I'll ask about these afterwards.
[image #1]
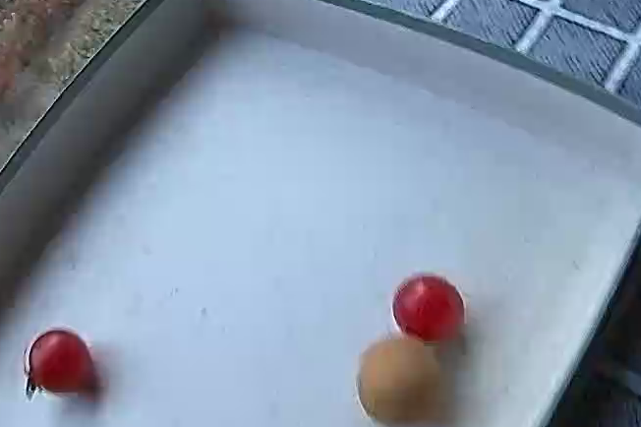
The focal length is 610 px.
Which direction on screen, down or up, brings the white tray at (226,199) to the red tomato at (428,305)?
Down.
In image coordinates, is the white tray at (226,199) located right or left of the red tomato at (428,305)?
Left.
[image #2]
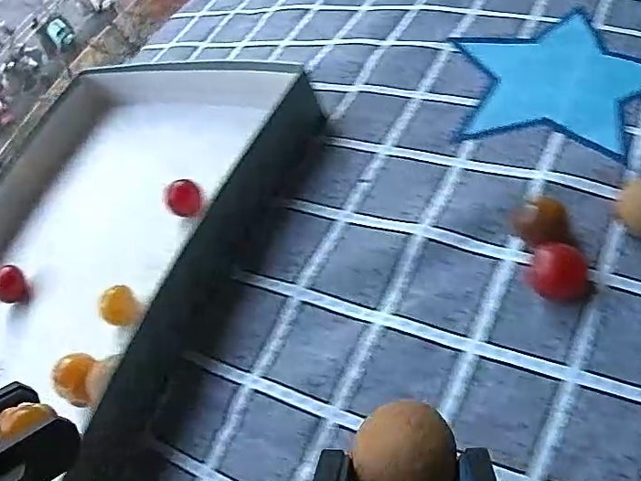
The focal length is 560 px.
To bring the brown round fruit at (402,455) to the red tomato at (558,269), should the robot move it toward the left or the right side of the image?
Right.
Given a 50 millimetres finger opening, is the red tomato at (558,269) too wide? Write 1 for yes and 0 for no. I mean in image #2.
0
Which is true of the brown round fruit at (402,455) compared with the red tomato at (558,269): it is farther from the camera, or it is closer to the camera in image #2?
Closer.
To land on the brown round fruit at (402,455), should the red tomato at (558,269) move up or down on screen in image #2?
Down.
